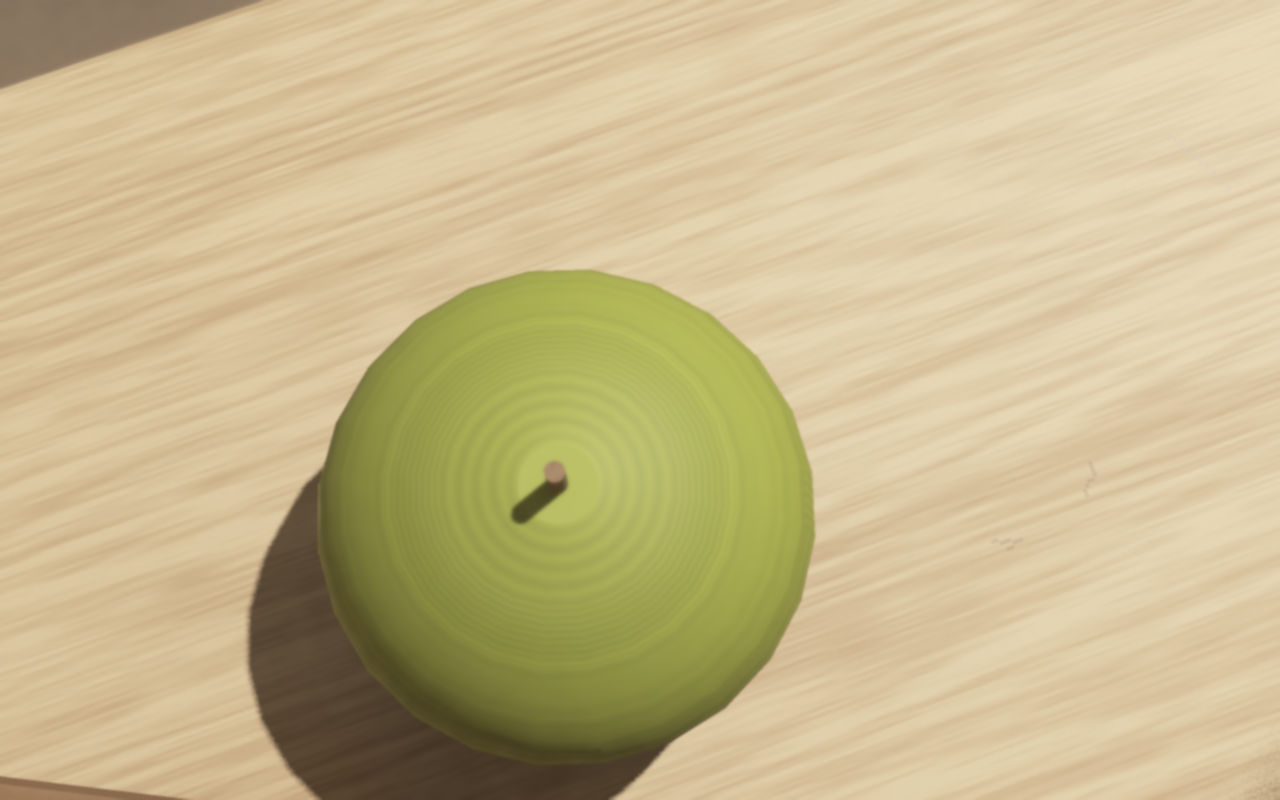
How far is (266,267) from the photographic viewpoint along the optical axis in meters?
0.275

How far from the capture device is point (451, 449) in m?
0.209

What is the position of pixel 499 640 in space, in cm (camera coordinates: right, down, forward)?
(-1.7, 2.9, 20.7)

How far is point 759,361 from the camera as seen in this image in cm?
23.4

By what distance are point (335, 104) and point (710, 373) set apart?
0.097m

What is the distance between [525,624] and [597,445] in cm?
2.3

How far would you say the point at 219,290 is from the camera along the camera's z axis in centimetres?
27.4

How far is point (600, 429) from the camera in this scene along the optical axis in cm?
20.8

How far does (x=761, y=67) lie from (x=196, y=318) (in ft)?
0.327

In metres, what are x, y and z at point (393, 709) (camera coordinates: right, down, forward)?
(-0.038, 0.047, 0.262)

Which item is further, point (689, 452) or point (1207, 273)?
point (1207, 273)

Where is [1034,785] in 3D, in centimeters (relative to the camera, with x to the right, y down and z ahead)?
(6.0, 5.8, 26.1)

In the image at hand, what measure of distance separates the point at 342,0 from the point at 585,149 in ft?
0.156

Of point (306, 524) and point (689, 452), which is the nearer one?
point (689, 452)

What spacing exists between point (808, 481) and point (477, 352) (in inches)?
1.90

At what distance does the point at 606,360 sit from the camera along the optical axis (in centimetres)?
21.2

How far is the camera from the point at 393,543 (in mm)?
210

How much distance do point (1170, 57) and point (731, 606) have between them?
0.430 feet

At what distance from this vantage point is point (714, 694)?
22.0 centimetres

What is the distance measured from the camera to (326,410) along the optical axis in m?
0.271
